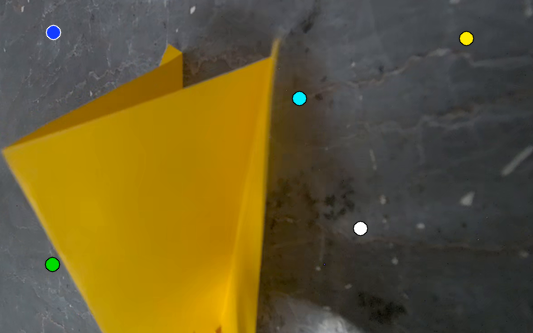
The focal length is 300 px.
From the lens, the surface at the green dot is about two hundred thirty-five millimetres away.
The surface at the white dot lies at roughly one hundred two millimetres from the camera.
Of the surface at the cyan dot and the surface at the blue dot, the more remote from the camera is the surface at the blue dot.
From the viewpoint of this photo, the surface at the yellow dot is eighty-six millimetres away.
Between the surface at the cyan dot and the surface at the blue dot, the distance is two hundred one millimetres.
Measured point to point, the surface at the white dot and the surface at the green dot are two hundred fifty-nine millimetres apart.
